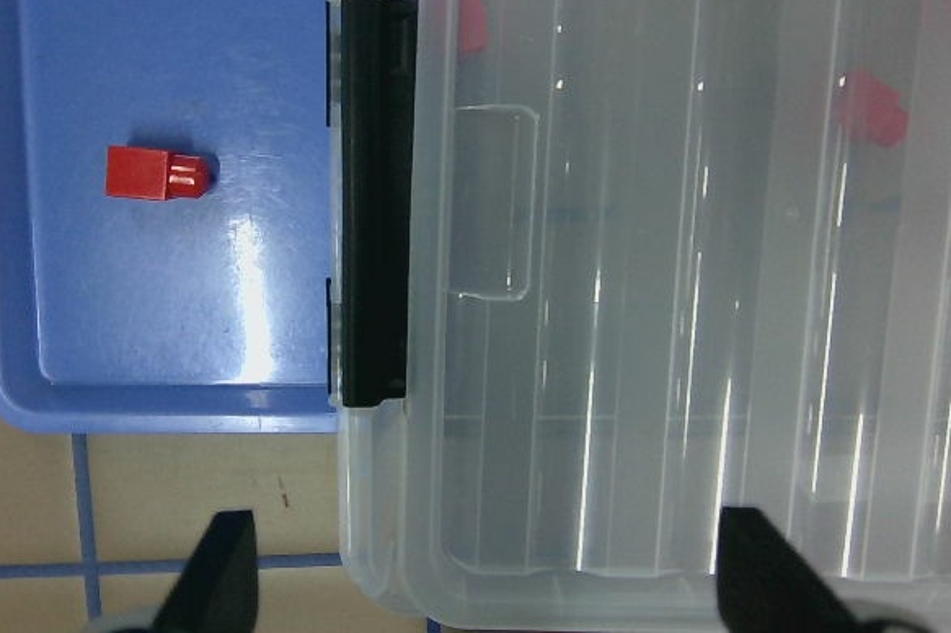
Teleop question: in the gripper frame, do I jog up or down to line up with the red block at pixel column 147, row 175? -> The gripper should go up.
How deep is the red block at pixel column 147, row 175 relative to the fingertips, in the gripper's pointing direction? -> Roughly 30.6 cm.
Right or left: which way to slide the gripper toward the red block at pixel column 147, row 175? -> Hmm, left.
